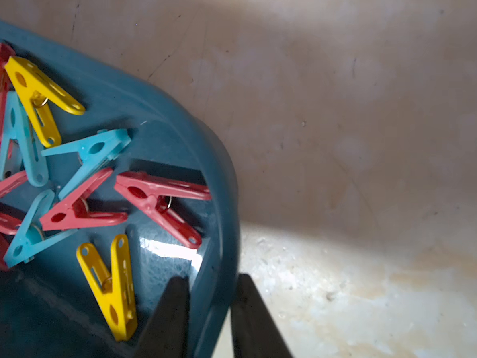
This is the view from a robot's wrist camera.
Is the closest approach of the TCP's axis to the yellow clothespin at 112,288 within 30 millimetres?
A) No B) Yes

A

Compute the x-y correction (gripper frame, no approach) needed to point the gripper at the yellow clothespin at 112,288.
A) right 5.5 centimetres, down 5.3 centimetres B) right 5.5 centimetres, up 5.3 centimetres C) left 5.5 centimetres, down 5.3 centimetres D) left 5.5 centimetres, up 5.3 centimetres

C

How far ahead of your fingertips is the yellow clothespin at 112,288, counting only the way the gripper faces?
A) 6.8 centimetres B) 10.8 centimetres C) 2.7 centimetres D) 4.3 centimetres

D

